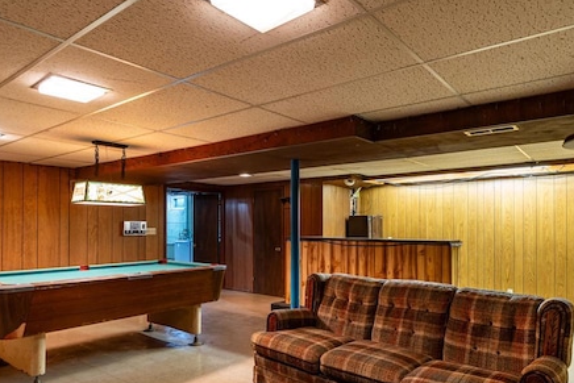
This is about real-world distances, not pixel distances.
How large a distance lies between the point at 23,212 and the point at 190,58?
202 inches

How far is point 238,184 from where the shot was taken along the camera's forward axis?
27.7 ft

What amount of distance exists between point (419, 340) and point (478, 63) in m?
1.92

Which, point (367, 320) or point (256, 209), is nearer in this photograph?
point (367, 320)

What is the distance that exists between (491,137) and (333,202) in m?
4.53

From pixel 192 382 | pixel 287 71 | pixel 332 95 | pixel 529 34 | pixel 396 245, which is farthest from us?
pixel 396 245

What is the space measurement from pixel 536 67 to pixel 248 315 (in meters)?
5.04

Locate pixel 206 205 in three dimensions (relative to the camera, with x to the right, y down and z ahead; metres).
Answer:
(-1.82, 0.35, 9.14)

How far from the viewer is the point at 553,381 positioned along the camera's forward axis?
6.11 feet

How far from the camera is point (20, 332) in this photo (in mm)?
3162

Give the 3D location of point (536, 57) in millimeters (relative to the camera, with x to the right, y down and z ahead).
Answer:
(1354, -725, 2105)

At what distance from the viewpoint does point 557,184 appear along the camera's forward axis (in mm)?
5798

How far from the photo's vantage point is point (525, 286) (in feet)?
19.6

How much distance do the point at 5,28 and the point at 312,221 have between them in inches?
232

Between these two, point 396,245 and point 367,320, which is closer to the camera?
point 367,320

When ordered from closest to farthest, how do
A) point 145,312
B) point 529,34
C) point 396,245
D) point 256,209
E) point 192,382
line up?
1. point 529,34
2. point 192,382
3. point 145,312
4. point 396,245
5. point 256,209

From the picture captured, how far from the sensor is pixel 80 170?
6458mm

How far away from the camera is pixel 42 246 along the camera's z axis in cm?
614

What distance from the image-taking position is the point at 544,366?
1967mm

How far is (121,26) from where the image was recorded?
1.90 m

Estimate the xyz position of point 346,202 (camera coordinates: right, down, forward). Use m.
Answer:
(1.25, 0.23, 8.07)

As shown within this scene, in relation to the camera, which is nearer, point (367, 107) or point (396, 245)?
point (367, 107)

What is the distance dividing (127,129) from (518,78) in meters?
3.29
